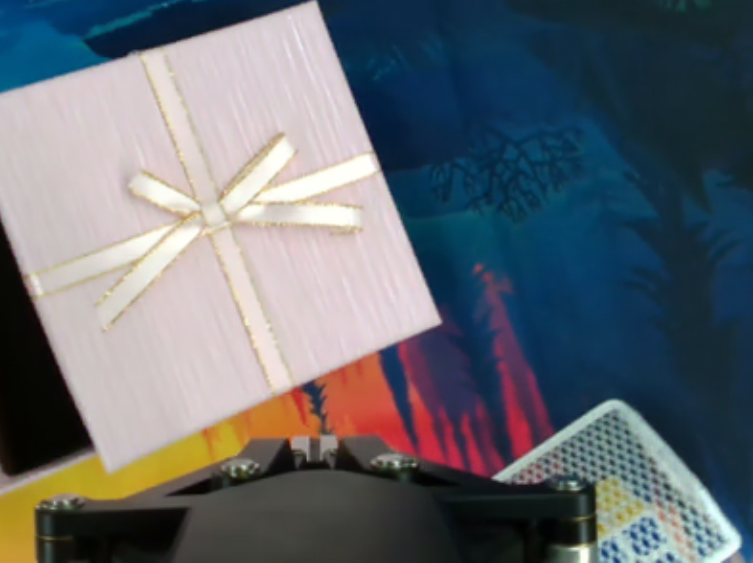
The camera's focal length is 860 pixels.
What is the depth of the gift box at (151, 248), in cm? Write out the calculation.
True size ≈ 14.8 cm
Endpoints: (82, 71), (219, 420)
Apparent size = √((219 − 82)² + (420 − 71)²) = 375 px
Depth = focal length × true size / apparent size = 860 × 14.8 / 375 = 33.9 cm
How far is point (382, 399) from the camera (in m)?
0.43
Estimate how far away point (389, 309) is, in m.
0.37
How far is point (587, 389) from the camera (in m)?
0.43
